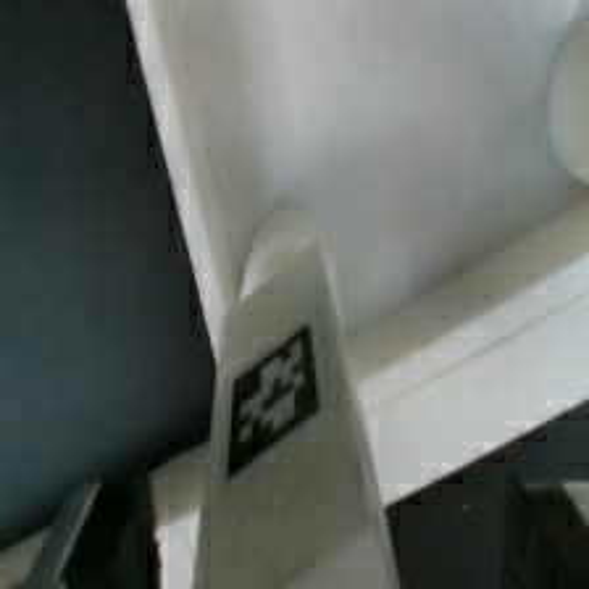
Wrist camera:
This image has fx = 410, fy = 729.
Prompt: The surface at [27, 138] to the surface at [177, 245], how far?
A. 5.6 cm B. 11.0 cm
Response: A. 5.6 cm

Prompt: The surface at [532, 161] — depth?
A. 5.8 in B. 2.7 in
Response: A. 5.8 in

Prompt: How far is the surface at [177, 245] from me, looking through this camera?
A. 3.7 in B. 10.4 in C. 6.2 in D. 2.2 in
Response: C. 6.2 in

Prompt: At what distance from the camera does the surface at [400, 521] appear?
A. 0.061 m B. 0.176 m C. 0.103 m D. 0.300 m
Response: B. 0.176 m

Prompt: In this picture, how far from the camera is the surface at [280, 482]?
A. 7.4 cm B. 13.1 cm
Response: A. 7.4 cm

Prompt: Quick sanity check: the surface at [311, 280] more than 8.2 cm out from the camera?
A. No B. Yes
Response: B. Yes

